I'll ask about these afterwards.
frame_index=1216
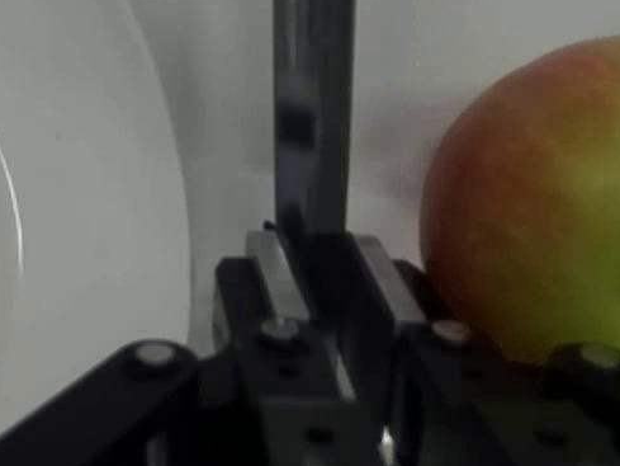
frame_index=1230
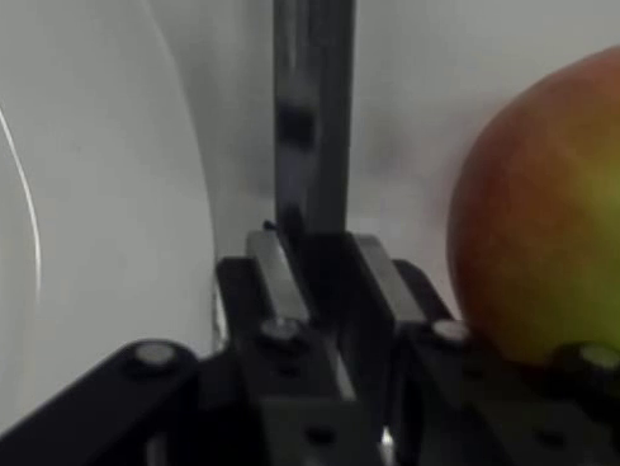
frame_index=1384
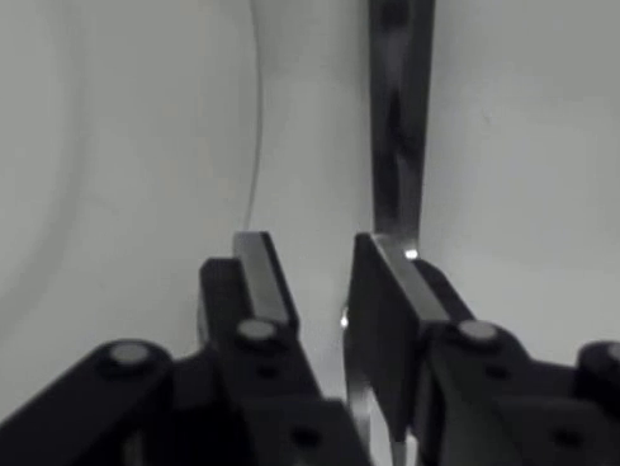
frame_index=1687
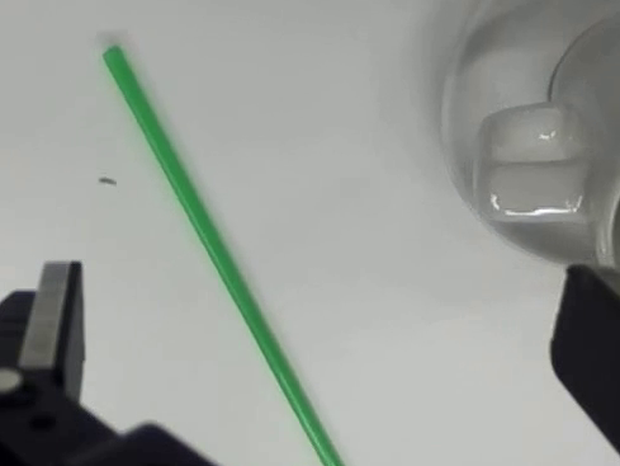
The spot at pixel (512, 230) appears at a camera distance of 0.369 metres.
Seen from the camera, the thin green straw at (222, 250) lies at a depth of 0.382 metres.
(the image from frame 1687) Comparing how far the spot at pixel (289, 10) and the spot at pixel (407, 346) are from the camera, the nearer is the spot at pixel (289, 10).
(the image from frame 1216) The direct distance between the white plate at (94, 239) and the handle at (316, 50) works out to 0.066 metres.
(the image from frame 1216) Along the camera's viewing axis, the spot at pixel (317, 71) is 0.167 metres out.
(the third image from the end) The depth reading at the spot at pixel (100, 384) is 0.113 metres.
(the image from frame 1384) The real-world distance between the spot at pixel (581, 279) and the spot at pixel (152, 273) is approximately 0.100 metres.
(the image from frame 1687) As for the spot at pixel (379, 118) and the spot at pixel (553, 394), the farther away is the spot at pixel (553, 394).
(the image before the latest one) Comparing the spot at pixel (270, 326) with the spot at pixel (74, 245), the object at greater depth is the spot at pixel (74, 245).
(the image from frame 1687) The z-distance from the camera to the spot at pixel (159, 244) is 0.382 metres.
